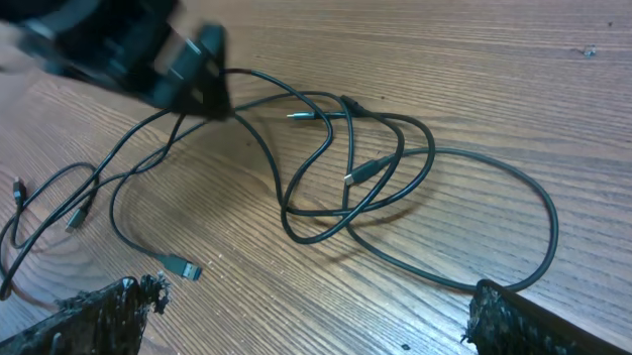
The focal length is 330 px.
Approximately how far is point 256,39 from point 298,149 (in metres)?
0.232

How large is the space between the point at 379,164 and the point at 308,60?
19.0cm

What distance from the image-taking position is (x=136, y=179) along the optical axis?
39.1cm

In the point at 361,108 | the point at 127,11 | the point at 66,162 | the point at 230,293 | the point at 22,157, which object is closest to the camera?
the point at 127,11

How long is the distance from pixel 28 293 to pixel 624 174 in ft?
1.792

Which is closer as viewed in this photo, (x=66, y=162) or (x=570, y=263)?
(x=570, y=263)

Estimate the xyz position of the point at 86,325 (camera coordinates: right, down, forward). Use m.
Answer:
(-0.048, 0.031, 0.068)

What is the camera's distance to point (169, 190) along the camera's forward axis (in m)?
0.360

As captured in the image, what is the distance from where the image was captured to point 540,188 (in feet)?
0.746

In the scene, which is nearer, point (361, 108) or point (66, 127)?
point (361, 108)

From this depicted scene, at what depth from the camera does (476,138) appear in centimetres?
26.5

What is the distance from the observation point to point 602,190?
214 millimetres

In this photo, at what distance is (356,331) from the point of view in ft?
0.722

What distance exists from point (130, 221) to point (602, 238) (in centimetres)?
40.8

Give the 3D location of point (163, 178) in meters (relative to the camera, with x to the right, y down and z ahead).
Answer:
(-0.176, 0.001, 0.375)

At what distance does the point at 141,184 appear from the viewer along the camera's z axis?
381 mm

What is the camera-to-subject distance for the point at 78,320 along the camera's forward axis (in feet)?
0.216

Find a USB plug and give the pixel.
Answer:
(180, 266)
